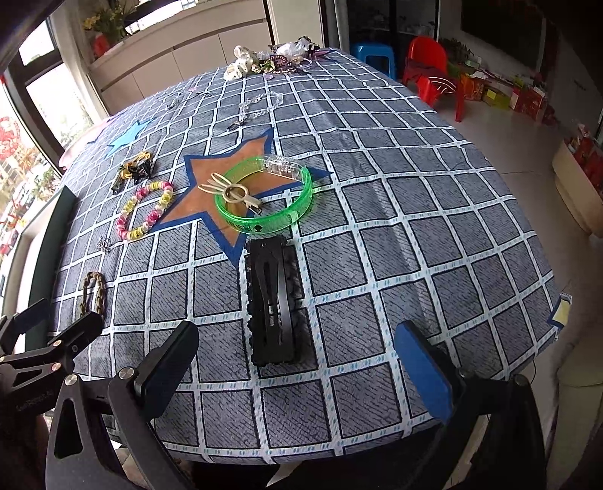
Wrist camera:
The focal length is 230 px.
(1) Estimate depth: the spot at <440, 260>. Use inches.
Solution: 5.3 in
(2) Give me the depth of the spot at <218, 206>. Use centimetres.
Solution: 16.0 cm
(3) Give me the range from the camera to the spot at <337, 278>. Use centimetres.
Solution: 14.0 cm
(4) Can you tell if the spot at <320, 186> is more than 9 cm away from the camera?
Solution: Yes
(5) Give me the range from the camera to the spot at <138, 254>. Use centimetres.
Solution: 16.8 cm
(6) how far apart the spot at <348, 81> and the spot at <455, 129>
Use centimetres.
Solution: 19.1 cm
